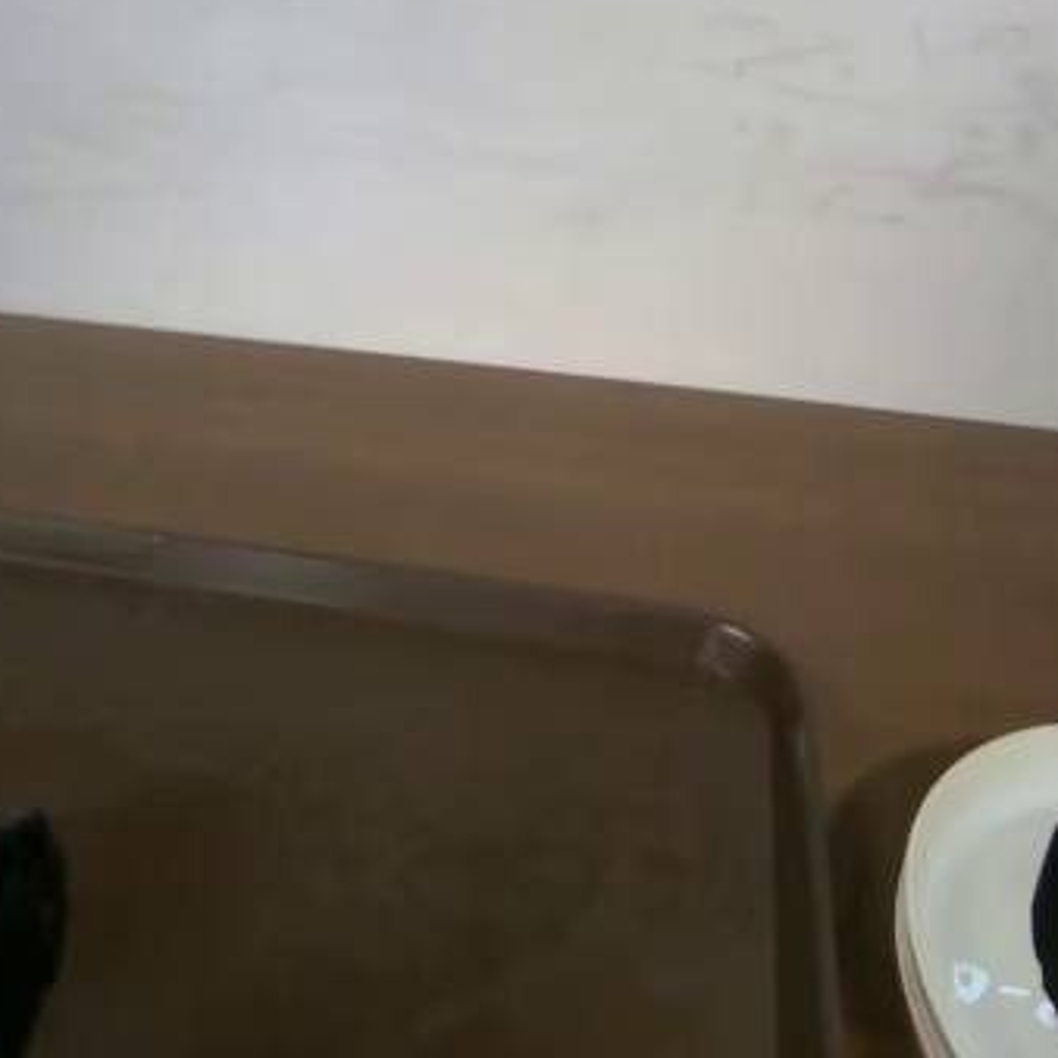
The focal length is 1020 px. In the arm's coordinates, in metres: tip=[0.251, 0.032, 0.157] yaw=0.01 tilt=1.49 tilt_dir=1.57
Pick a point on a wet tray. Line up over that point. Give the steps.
Wet tray: at (424, 793)
Going straight down, the gripper lands: below the image
Offset right in the image ≈ -0.031 m
Offset up in the image ≈ 0.171 m
Image right, in the arm's axes = (cos(yaw), sin(yaw)) = (cos(0.01), sin(0.01)) = (1.000, 0.010)
Image up, in the arm's axes = (-sin(yaw), cos(yaw)) = (-0.010, 1.000)
Move = offset right × image right + offset up × image up = -0.031 × (1.000, 0.010) + 0.171 × (-0.010, 1.000) = (-0.033, 0.171) m
Goal = tip + move = (0.251, 0.032) + (-0.033, 0.171) = (0.218, 0.203) m
Length of the move = √((-0.033)² + 0.171²) = 0.174 m
Lined up before the move (within 0.02 m)? 0.174 ≥ 0.02, so no
